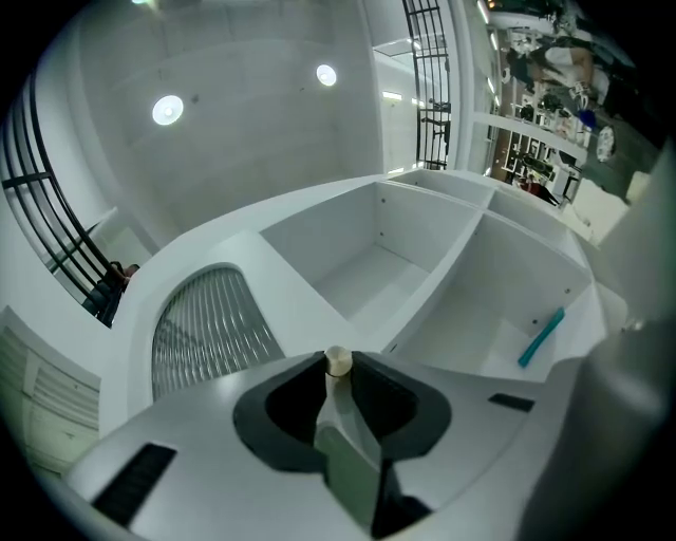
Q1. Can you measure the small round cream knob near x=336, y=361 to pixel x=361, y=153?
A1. roughly 5.5 m

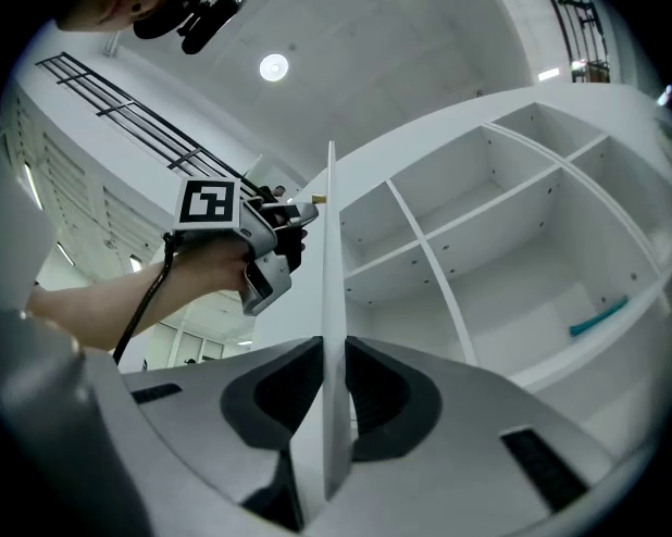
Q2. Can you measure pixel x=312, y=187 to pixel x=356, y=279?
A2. roughly 2.0 m

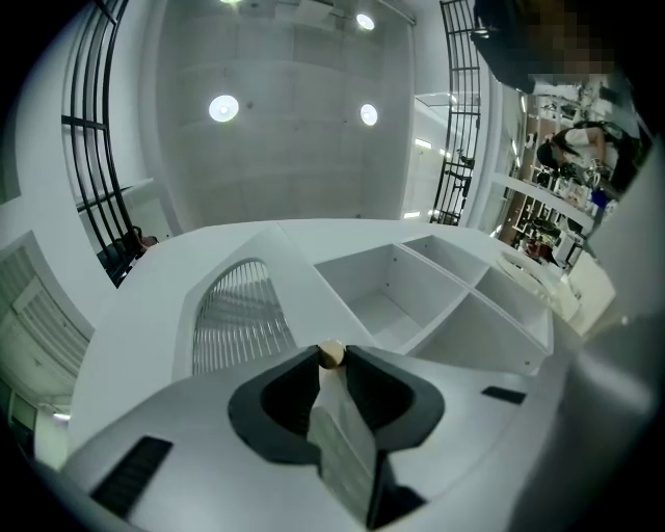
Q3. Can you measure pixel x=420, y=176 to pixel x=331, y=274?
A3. roughly 5.6 m

